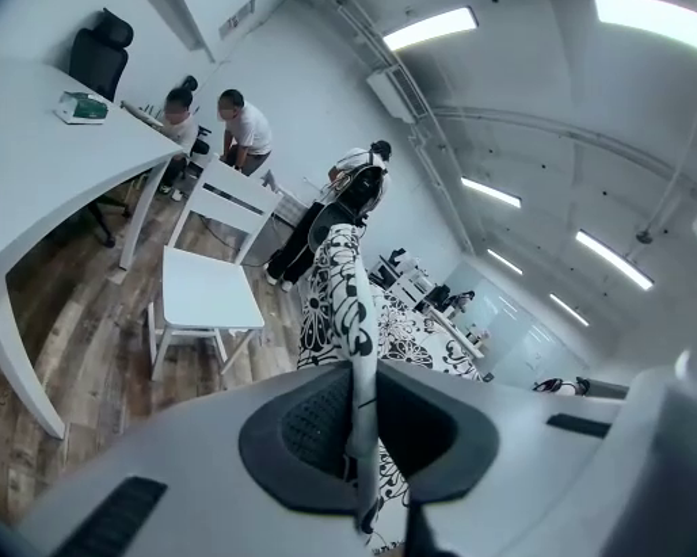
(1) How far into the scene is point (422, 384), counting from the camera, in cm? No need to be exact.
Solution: 8
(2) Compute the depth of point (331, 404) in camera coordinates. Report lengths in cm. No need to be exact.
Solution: 8
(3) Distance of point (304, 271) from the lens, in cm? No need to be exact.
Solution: 187
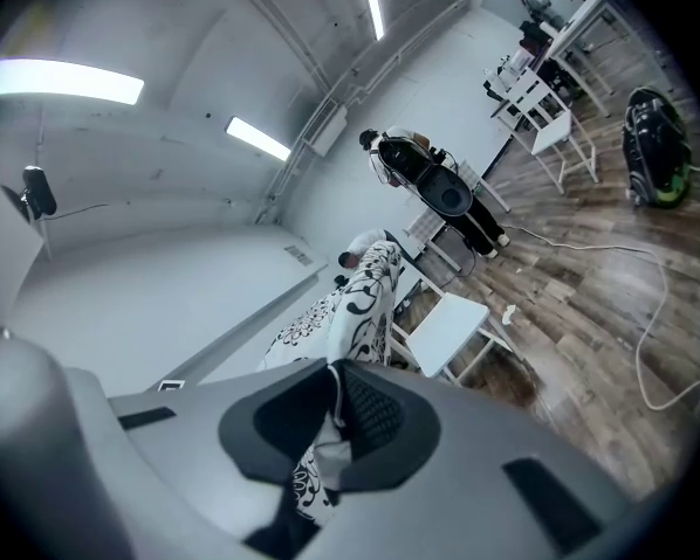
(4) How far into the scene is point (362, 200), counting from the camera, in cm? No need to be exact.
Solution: 288
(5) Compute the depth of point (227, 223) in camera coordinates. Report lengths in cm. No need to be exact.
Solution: 227
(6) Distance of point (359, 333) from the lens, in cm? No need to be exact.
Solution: 11
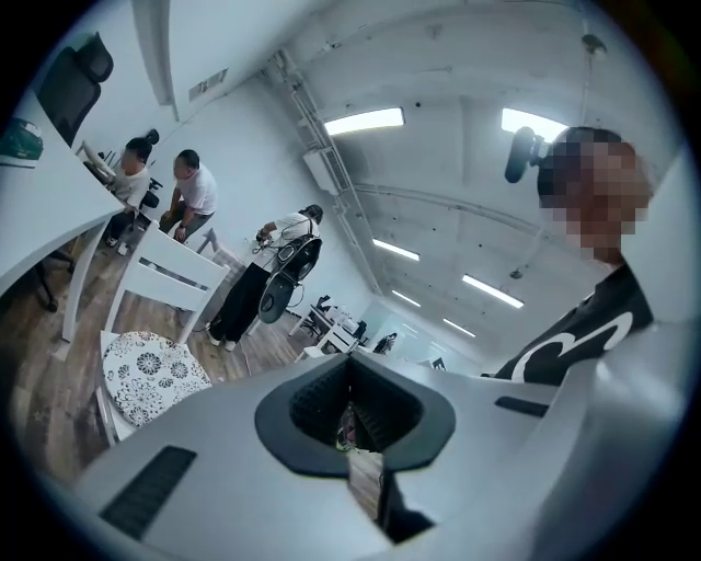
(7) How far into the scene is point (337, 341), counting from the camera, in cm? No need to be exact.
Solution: 199
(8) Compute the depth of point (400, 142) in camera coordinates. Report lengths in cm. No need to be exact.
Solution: 192
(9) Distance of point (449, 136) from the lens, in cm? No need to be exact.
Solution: 147
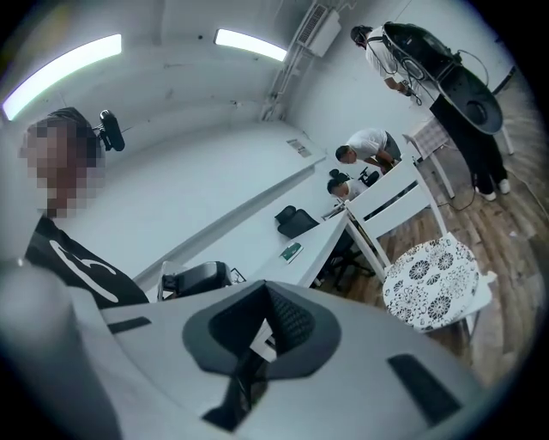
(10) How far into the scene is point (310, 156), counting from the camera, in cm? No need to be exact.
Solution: 237
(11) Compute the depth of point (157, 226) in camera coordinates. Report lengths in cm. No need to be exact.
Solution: 112
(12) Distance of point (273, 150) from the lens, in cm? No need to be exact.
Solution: 207
